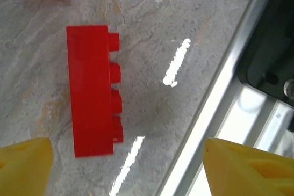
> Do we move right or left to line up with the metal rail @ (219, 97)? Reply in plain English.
To line up with the metal rail @ (219, 97), the gripper must shift right.
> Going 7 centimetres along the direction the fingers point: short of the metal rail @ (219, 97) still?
nope
